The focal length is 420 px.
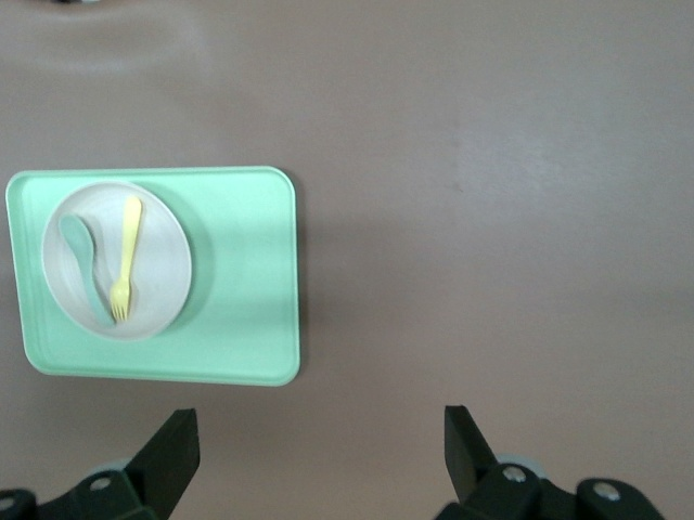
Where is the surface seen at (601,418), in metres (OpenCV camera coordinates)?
(0.289, 0.181, 0.477)

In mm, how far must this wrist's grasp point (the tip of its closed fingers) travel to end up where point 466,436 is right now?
60

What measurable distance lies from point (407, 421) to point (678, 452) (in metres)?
0.30

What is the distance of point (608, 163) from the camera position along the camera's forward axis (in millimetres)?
440

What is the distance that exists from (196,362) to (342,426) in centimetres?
20.1

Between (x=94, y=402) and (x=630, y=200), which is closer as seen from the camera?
(x=630, y=200)

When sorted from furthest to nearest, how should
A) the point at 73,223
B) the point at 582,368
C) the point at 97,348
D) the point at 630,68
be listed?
the point at 97,348 > the point at 73,223 > the point at 582,368 > the point at 630,68

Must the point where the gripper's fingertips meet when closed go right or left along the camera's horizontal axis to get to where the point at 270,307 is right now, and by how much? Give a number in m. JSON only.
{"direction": "left", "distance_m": 0.085}

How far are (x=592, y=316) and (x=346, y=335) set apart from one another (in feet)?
0.91

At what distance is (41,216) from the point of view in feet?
1.76

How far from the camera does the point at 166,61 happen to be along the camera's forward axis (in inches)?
19.28

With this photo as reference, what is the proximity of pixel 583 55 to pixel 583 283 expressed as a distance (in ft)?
0.79

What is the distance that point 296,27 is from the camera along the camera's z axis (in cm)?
46.5

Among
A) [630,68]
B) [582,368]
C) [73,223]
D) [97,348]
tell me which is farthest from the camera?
[97,348]

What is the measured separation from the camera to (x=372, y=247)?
1.598 ft

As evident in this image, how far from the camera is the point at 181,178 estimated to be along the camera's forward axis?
0.50m

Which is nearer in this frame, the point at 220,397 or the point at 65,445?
the point at 220,397

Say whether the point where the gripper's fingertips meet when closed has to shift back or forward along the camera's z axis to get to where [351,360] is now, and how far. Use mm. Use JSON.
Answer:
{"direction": "forward", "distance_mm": 345}

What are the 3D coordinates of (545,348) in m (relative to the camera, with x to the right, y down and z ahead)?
(0.223, 0.099, 0.475)

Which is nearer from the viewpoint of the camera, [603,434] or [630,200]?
[630,200]

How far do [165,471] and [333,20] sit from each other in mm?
471

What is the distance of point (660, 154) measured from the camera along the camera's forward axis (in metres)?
0.43

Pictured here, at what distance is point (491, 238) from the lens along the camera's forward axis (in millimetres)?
467

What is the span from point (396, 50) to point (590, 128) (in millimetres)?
222

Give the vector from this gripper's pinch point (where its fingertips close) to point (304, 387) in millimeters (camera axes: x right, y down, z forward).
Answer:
(-46, 97, 358)

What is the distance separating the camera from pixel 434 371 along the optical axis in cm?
49.7

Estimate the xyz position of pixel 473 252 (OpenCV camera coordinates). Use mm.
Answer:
(139, -10, 472)
